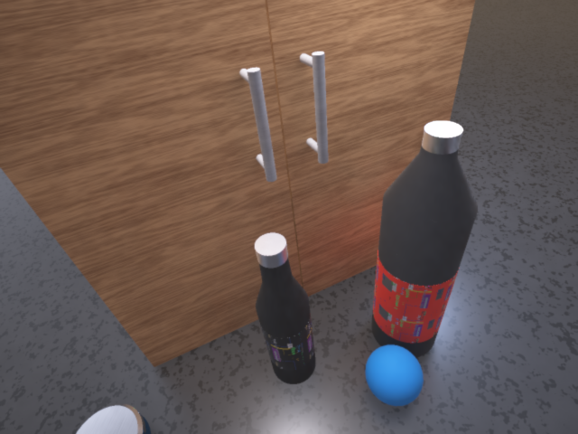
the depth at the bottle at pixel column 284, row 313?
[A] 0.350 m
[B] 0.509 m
A
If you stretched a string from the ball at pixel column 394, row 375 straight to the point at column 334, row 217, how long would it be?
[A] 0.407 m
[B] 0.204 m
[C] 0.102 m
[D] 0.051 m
B
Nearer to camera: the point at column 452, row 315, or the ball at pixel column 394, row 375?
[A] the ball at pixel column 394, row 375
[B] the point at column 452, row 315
A
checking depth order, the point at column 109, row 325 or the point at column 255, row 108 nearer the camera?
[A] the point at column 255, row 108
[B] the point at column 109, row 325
A
